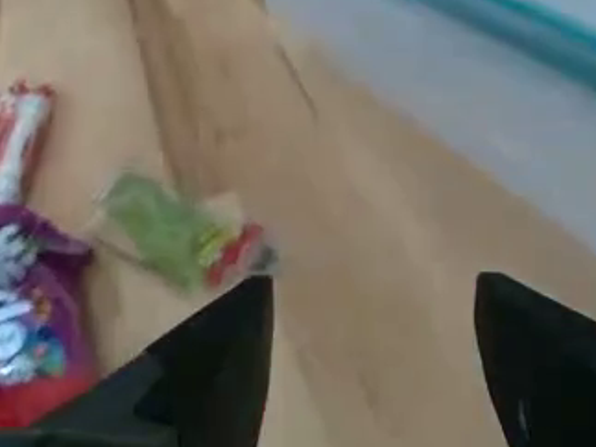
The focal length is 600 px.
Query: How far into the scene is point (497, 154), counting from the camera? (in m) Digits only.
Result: 0.19
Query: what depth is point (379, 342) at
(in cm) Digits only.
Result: 16
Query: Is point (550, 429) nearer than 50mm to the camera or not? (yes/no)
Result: no
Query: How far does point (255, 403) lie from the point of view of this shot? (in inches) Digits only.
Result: 4
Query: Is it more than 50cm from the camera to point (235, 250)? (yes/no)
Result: no
